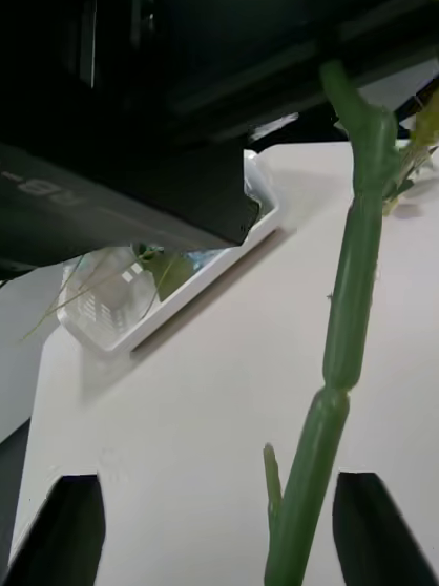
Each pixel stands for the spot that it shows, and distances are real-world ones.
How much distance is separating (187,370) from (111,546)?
0.651 ft

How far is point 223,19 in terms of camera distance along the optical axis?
0.075m

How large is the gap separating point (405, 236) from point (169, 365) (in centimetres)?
32.0

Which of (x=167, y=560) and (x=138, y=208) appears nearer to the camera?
(x=138, y=208)

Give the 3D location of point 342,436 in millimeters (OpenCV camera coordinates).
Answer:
(92, 107, 312)

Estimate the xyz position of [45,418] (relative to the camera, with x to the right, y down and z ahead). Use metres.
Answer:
(-0.278, 0.201, 0.655)

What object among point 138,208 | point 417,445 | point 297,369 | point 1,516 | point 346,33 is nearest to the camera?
point 346,33

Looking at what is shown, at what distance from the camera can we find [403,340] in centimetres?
34.2

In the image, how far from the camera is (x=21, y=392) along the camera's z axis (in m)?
2.411

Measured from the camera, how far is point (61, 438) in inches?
22.61

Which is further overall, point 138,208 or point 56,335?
point 56,335

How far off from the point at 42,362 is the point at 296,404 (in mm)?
668

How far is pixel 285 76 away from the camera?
75mm

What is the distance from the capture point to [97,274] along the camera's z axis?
80.2 cm

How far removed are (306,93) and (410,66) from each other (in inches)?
0.73

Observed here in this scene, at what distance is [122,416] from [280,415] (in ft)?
0.791

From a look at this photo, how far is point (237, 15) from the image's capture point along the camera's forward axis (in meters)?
0.074

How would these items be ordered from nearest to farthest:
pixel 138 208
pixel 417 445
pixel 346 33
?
1. pixel 346 33
2. pixel 138 208
3. pixel 417 445

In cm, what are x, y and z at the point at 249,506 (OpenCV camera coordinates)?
(2.3, 16.3, 31.7)

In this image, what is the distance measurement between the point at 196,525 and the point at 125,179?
0.326 metres

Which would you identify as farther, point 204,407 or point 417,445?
point 204,407

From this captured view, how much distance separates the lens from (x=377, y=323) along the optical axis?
373 millimetres

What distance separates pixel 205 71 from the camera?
0.253 feet
